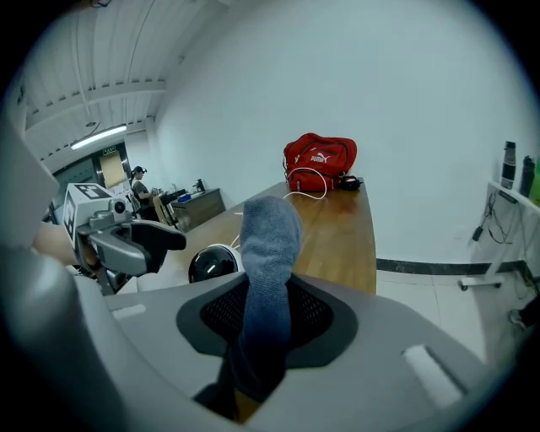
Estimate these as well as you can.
| range to the spot at (191, 121) | 1.32 m |
| more distant of the spot at (193, 106) / the spot at (173, 135) | the spot at (173, 135) |
| camera range to the spot at (239, 198) | 1.39 m |
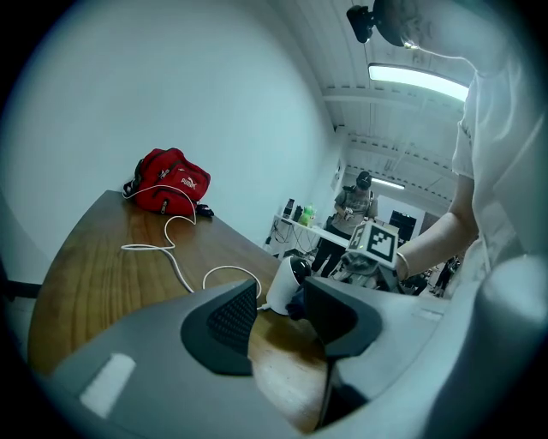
| range to the spot at (193, 243) | 0.36 m |
| more distant of the spot at (217, 177) / the spot at (289, 253) | the spot at (289, 253) |
| camera range to the spot at (330, 207) | 3.04 m |
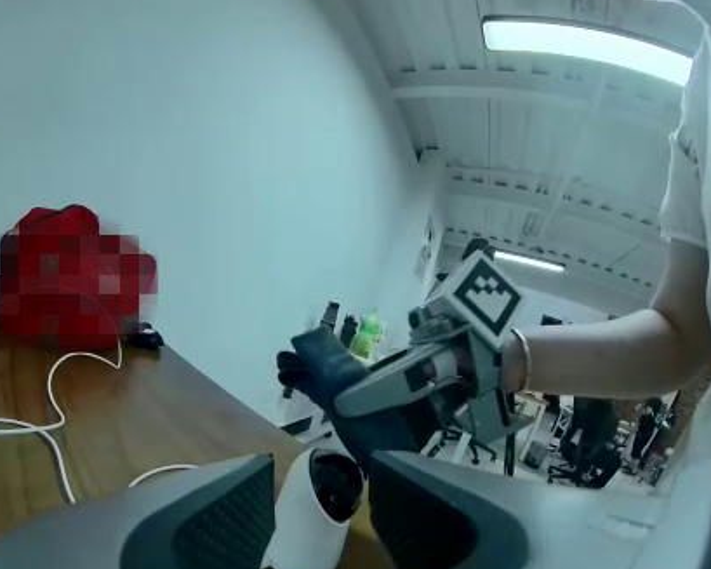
| range to the spot at (159, 352) | 0.52 m |
| more distant of the spot at (117, 220) / the spot at (237, 180) | the spot at (237, 180) |
| camera range to the spot at (505, 178) | 3.01 m |
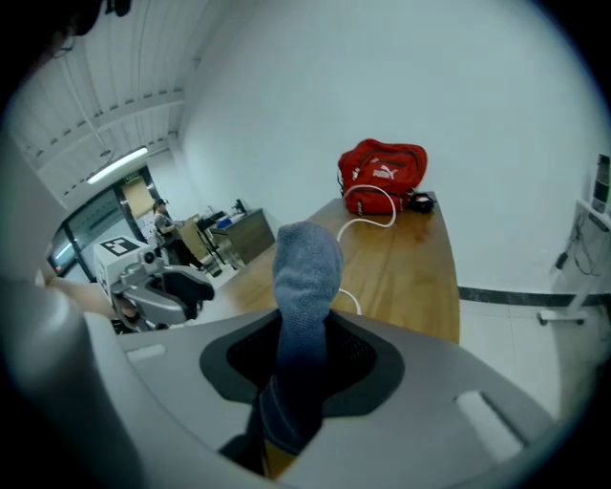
| range to the spot at (239, 256) | 1.43 m |
| more distant of the spot at (336, 174) / the spot at (198, 204) | the spot at (198, 204) |
| camera range to the spot at (289, 259) | 0.10 m |
